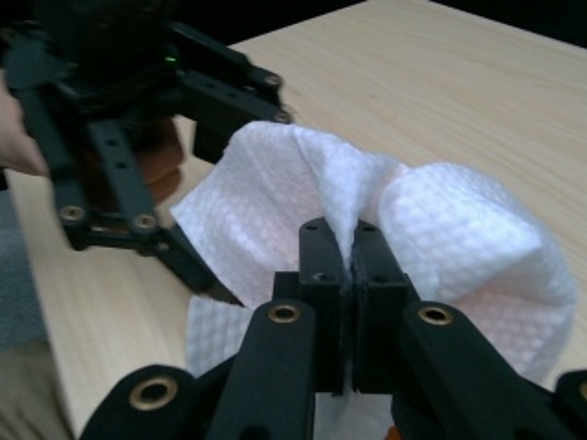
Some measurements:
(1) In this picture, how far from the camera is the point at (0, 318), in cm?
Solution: 104.4cm
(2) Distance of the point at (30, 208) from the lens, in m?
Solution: 0.332m
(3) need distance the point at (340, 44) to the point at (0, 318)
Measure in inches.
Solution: 43.2in
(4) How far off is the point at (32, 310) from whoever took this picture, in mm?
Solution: 1055mm
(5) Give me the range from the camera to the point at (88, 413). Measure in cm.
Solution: 21.2cm
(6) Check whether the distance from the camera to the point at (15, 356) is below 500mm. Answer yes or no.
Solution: yes
